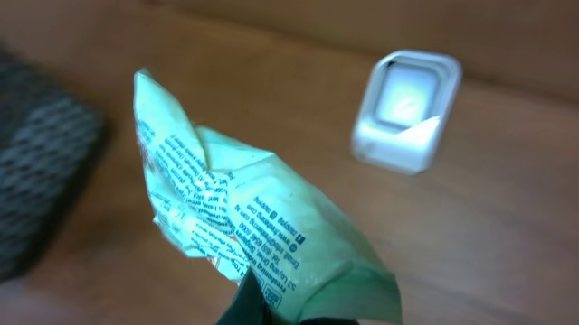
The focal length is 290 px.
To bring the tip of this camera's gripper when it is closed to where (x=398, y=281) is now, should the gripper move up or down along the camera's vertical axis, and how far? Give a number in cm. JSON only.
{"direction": "down", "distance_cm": 10.5}

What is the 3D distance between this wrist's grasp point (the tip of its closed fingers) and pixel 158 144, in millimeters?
61

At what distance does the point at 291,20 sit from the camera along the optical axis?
0.54 metres

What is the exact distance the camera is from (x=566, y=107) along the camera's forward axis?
34.5 centimetres

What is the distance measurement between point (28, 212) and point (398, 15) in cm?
64.3

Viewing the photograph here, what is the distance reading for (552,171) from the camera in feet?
1.07

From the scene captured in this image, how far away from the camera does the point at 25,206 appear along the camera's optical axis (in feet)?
1.52

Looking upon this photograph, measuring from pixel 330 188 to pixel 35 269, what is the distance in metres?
0.57

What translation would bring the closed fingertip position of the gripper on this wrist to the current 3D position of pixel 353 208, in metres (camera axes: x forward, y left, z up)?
(0.292, -0.088, -0.027)

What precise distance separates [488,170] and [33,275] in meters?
0.76

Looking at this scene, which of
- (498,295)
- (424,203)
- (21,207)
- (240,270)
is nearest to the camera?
(240,270)

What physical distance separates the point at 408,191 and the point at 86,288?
53.3 cm

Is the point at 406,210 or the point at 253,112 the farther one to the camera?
the point at 253,112

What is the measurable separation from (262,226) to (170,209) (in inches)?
1.63

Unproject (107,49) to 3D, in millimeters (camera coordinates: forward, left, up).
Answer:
(739, 457, 285)

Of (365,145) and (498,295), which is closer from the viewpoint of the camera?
(498,295)

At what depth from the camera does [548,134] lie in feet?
1.12

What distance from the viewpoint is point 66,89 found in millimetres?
460

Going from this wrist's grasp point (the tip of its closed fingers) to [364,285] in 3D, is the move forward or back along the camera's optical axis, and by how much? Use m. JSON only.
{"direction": "back", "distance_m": 0.018}

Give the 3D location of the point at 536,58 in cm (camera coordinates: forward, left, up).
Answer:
(34.2, -29.3, 12.1)

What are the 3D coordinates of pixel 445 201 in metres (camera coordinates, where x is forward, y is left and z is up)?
(0.352, -0.191, -0.049)

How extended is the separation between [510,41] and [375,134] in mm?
188

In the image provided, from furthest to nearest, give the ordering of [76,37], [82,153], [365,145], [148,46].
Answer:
[76,37]
[148,46]
[82,153]
[365,145]

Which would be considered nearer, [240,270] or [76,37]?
[240,270]

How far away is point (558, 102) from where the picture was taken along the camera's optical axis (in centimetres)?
34.9

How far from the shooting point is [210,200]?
9.0 cm

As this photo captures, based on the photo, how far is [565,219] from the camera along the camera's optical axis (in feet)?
1.01
